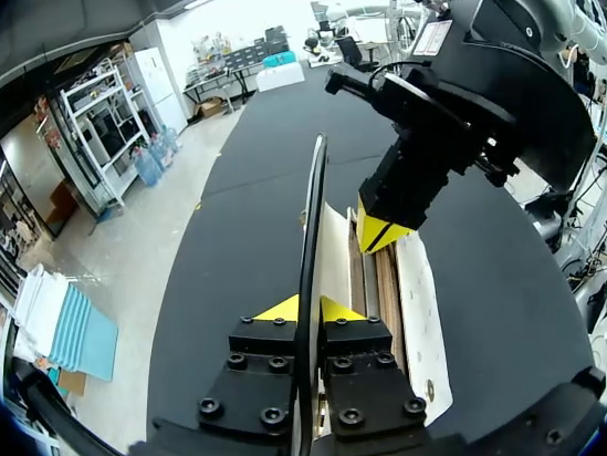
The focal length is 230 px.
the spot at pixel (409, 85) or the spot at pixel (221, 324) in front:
the spot at pixel (409, 85)
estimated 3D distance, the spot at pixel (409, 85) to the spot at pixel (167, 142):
161.3 inches
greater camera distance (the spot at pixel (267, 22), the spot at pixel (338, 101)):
the spot at pixel (267, 22)
